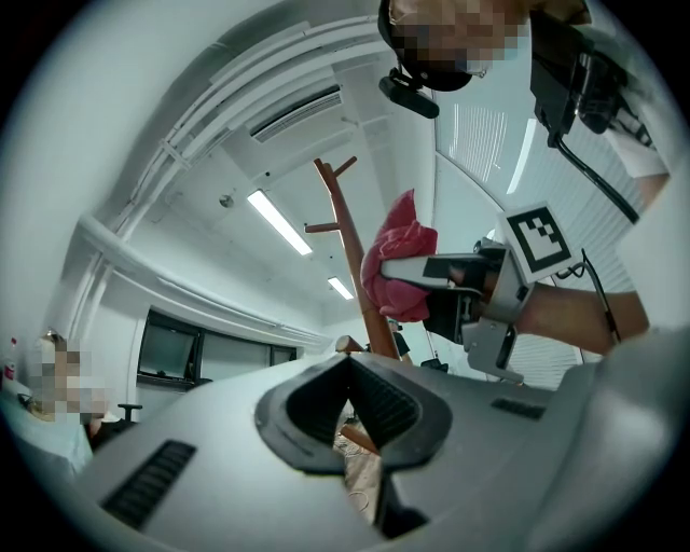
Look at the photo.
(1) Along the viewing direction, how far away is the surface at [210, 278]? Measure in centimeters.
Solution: 213.0 cm.
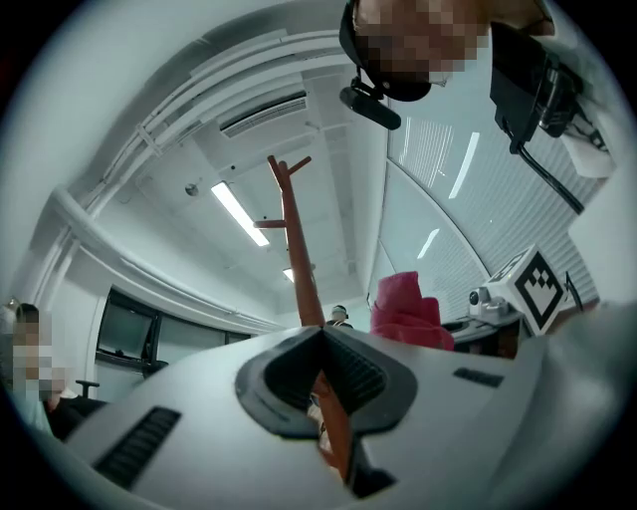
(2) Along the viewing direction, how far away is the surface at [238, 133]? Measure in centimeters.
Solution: 117.2 cm.
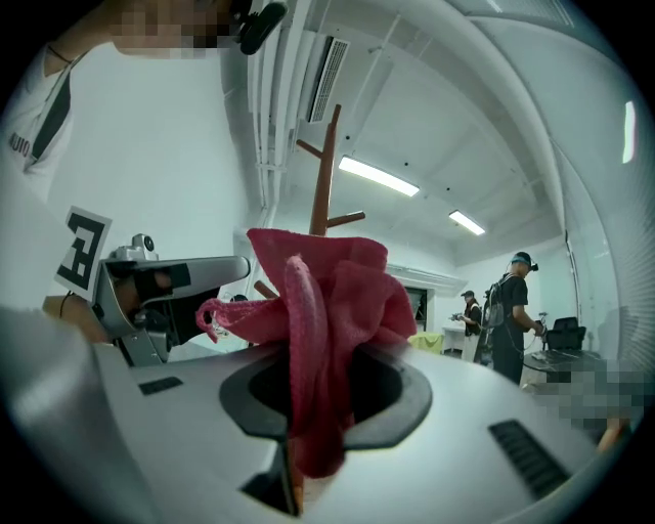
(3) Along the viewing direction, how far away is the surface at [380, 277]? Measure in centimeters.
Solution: 9.6 cm.
